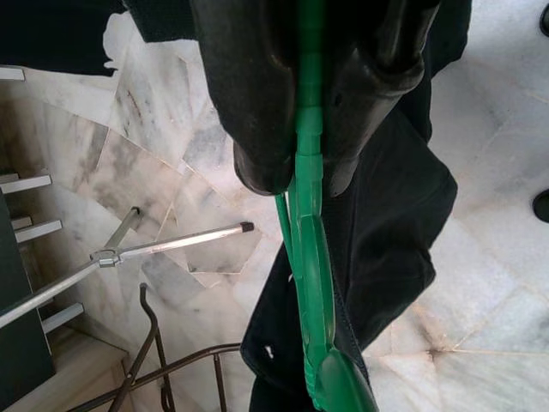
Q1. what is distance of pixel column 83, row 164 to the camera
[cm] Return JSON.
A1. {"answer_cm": 118.0}

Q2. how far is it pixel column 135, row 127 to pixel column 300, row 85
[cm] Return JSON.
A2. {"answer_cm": 108.1}

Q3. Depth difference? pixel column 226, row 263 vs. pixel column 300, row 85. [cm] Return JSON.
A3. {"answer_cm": 94.7}

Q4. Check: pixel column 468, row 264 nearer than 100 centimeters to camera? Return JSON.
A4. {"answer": true}

